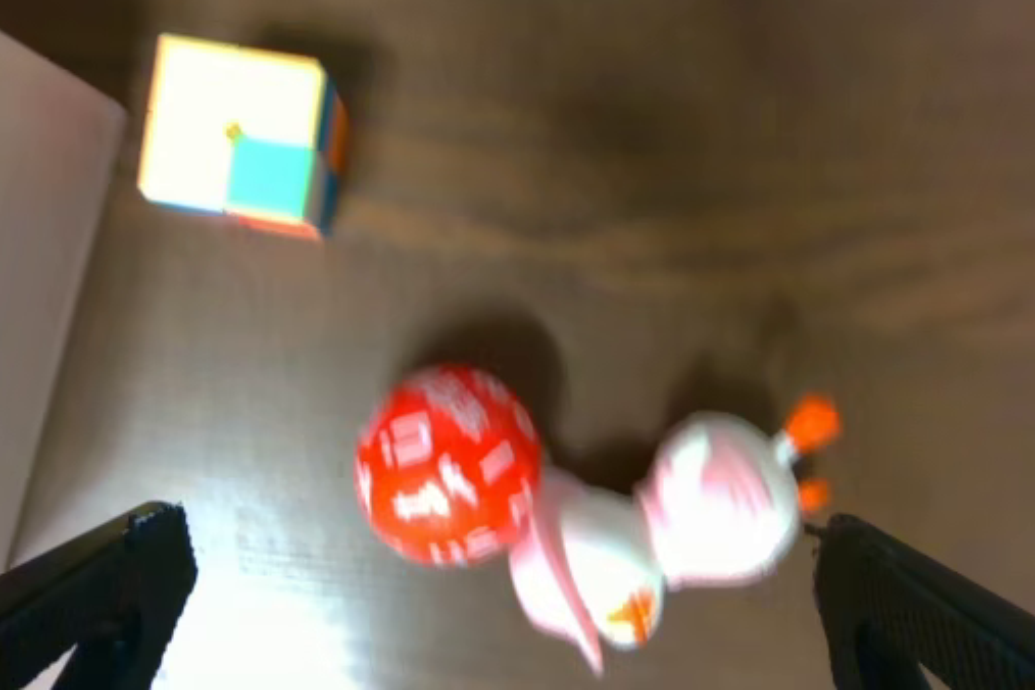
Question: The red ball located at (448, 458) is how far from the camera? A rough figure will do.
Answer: 20 centimetres.

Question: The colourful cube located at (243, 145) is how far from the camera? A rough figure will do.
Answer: 20 centimetres.

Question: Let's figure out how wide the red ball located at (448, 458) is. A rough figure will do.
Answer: 6 centimetres.

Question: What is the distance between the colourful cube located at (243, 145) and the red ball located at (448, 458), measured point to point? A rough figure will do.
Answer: 11 centimetres.

